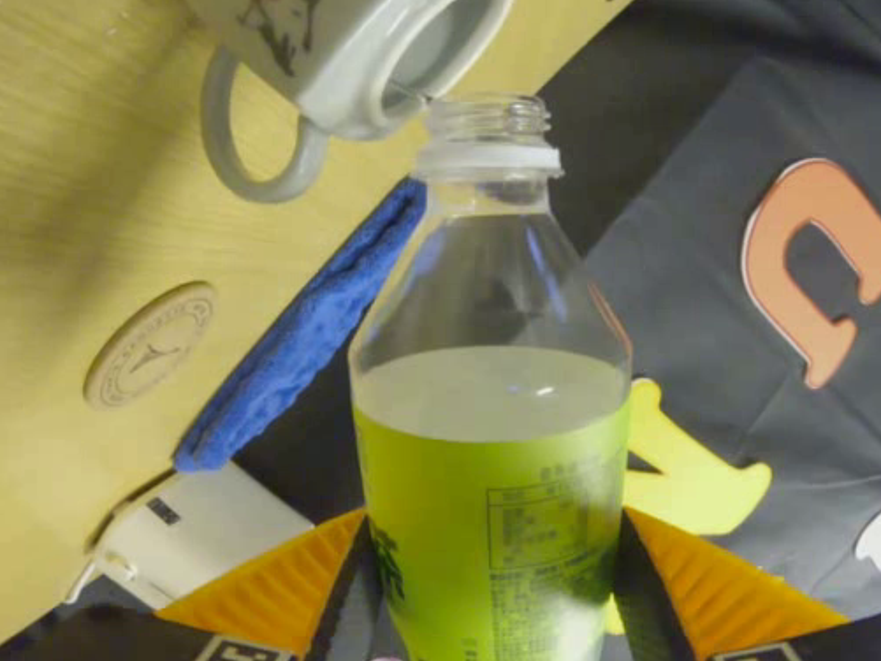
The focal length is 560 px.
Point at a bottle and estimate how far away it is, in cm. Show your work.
Position in the image: (491, 341)
Edges: (357, 433), (625, 406)
Span in pixels = sqrt((625 - 357)^2 + (433 - 406)^2) = 269 px
Real span: about 5.1 cm
Distance = focal length * real span / span in pixels = 560 * 5.1 / 269 = 10.6 cm
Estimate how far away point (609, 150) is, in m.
0.709
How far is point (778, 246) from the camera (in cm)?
75.3
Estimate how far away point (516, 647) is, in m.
0.097
